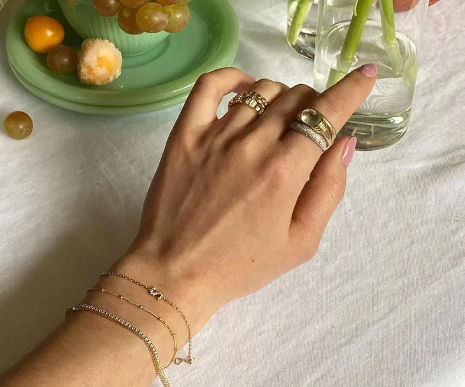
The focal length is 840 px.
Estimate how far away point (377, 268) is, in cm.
44.5
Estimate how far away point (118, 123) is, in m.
0.526
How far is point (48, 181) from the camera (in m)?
0.491
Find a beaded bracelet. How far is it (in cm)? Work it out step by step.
Location: (160, 298)
Edge pixels: (112, 271), (193, 359)
Apparent size = sqrt((193 - 112)^2 + (359 - 271)^2) = 120 px
Actual size ≈ 5.7 cm
Distance from the camera = focal length * actual size / apparent size = 840 * 5.7 / 120 = 39.9 cm
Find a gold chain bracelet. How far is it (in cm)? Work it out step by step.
Location: (128, 328)
Edge pixels: (77, 303), (169, 384)
Apparent size = sqrt((169 - 77)^2 + (384 - 303)^2) = 123 px
Actual size ≈ 5.6 cm
Distance from the camera = focal length * actual size / apparent size = 840 * 5.6 / 123 = 38.2 cm
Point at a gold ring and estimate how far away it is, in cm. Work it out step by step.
Location: (250, 102)
Edge pixels: (231, 99), (267, 104)
Apparent size = sqrt((267 - 231)^2 + (104 - 99)^2) = 36 px
Actual size ≈ 2.0 cm
Distance from the camera = focal length * actual size / apparent size = 840 * 2.0 / 36 = 46.7 cm
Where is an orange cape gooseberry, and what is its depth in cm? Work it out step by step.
Location: (43, 34)
Edge pixels: (24, 31), (64, 36)
Apparent size = sqrt((64 - 24)^2 + (36 - 31)^2) = 40 px
Actual size ≈ 2.6 cm
Distance from the camera = focal length * actual size / apparent size = 840 * 2.6 / 40 = 54.6 cm
